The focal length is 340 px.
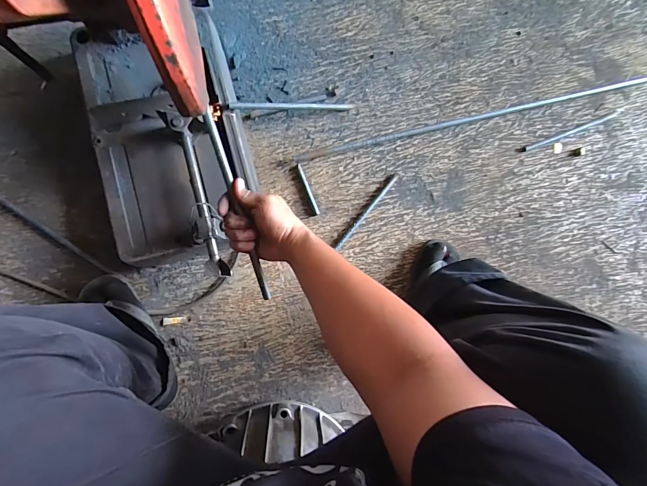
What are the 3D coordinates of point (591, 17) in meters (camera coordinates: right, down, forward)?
(0.638, -0.536, 0.819)

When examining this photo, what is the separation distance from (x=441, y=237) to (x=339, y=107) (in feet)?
1.149

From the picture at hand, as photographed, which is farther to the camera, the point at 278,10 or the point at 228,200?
the point at 278,10

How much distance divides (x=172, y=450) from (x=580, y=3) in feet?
3.881

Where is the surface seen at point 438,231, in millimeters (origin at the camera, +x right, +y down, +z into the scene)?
(244, -24, 728)

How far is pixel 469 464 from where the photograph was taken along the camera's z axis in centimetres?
20.2

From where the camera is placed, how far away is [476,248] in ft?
2.389

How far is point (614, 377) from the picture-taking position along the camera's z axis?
0.795 feet

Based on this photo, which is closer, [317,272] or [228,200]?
[317,272]

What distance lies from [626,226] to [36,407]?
1041 mm

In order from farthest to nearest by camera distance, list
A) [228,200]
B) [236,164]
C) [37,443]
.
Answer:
[236,164], [228,200], [37,443]

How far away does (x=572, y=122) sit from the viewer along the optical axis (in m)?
0.780

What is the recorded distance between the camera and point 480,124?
0.758 m

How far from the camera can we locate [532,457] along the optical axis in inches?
7.60

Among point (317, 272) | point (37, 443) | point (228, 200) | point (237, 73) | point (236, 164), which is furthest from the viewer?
point (237, 73)

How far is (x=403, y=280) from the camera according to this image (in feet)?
2.316

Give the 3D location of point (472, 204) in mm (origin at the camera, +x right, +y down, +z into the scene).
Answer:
(320, -83, 740)

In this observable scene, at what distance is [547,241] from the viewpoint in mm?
745

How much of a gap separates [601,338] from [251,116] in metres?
0.655

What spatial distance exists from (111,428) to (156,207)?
39.6 cm

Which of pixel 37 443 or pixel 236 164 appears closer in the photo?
pixel 37 443

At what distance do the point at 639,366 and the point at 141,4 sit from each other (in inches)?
17.61

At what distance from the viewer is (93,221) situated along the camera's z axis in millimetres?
650
